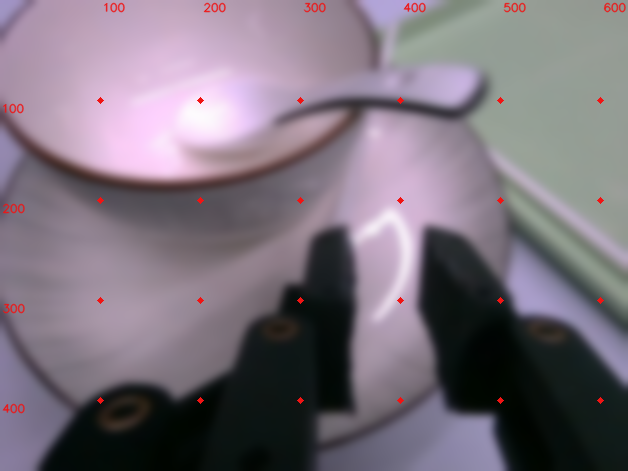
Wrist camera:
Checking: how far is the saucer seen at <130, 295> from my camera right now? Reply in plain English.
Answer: The estimated depth of the saucer seen at <130, 295> from the camera is 6.4 inches.
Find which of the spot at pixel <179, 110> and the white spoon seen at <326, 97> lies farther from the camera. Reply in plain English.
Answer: Measured from the camera, the farther of the spot at pixel <179, 110> and the white spoon seen at <326, 97> is the spot at pixel <179, 110>.
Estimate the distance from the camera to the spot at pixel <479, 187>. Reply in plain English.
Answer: The depth of the spot at pixel <479, 187> is 6.6 inches.
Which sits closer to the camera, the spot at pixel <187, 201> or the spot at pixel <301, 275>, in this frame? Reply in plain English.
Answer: Between the spot at pixel <301, 275> and the spot at pixel <187, 201>, the nearer to the camera turns out to be the spot at pixel <187, 201>.
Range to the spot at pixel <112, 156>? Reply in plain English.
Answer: Relative to the camera, the spot at pixel <112, 156> sits at a depth of 6.4 inches.
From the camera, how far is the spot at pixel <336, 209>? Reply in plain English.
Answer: In this image, the depth of the spot at pixel <336, 209> is roughly 7.3 inches.
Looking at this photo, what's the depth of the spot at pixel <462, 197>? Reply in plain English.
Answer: The distance between the lens and the spot at pixel <462, 197> is 6.8 inches.
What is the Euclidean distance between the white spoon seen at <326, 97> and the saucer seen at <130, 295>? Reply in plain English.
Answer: The distance separating the white spoon seen at <326, 97> and the saucer seen at <130, 295> is roughly 4.0 inches.
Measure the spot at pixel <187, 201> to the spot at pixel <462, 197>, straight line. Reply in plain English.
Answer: The distance of the spot at pixel <187, 201> from the spot at pixel <462, 197> is about 4.5 inches.
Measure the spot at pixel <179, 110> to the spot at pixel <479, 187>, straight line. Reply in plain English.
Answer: distance from the spot at pixel <179, 110> to the spot at pixel <479, 187> is roughly 5.1 inches
